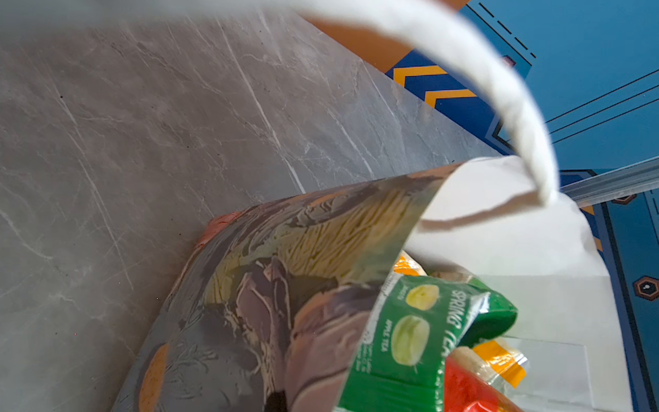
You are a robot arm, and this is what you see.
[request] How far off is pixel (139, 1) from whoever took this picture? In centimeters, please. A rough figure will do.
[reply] around 37 centimeters
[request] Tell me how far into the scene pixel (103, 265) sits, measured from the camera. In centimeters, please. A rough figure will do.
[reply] around 27 centimeters
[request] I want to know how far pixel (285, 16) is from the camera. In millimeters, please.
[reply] around 504 millimeters
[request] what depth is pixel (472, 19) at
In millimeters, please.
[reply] around 555 millimeters
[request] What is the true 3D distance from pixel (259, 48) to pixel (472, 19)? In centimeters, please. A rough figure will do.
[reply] around 33 centimeters
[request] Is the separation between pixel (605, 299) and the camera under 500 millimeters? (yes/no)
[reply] yes
